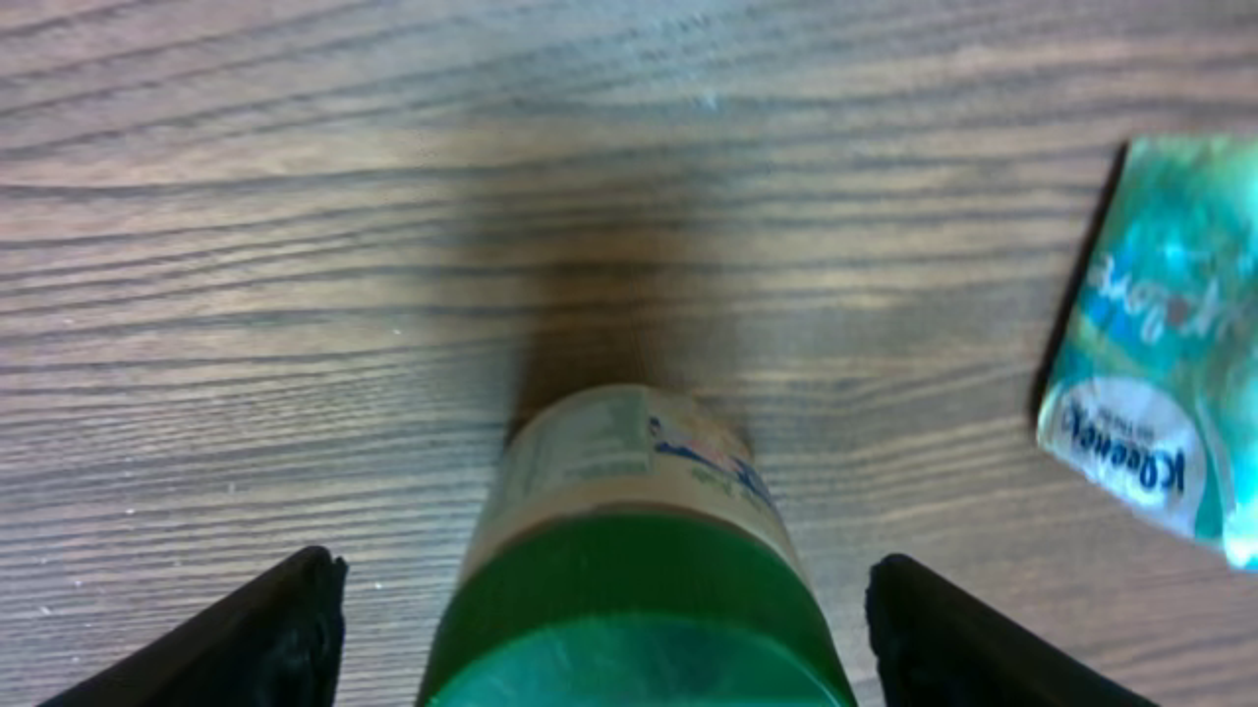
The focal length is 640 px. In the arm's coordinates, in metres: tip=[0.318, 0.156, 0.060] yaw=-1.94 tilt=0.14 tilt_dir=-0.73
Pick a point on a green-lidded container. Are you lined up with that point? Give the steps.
Green-lidded container: pixel (635, 601)
Where the gripper would land: (622, 584)
Gap right in the picture ~ 0.002 m
Gap up in the picture ~ 0.007 m, after correcting for the viewing angle (in raw pixels, the point is below the landing spot)
Picture right, in the arm's axes = (cos(yaw), sin(yaw)) = (cos(-1.94), sin(-1.94)) = (-0.361, -0.933)
Picture up, in the arm's axes = (-sin(yaw), cos(yaw)) = (0.933, -0.361)
Move = gap right * picture right + gap up * picture up = 0.002 * (-0.361, -0.933) + 0.007 * (0.933, -0.361) = (0.006, -0.004) m
New position = tip + move = (0.318, 0.156) + (0.006, -0.004) = (0.324, 0.152) m
Length of the move = sqrt(0.006**2 + (-0.004)**2) = 0.007 m
Lined up (within 0.02 m)? 0.007 < 0.02, so yes
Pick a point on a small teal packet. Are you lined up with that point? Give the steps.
Small teal packet: pixel (1150, 395)
Where the gripper would land: (622, 584)
Gap right in the picture ~ 0.108 m
Gap up in the picture ~ 0.016 m
Picture right, in the arm's axes = (cos(yaw), sin(yaw)) = (cos(-1.94), sin(-1.94)) = (-0.361, -0.933)
Picture up, in the arm's axes = (-sin(yaw), cos(yaw)) = (0.933, -0.361)
Move = gap right * picture right + gap up * picture up = 0.108 * (-0.361, -0.933) + 0.016 * (0.933, -0.361) = (-0.024, -0.107) m
New position = tip + move = (0.318, 0.156) + (-0.024, -0.107) = (0.294, 0.049) m
Length of the move = sqrt((-0.024)**2 + (-0.107)**2) = 0.110 m
Lined up (within 0.02 m)? 0.110 >= 0.02, so no
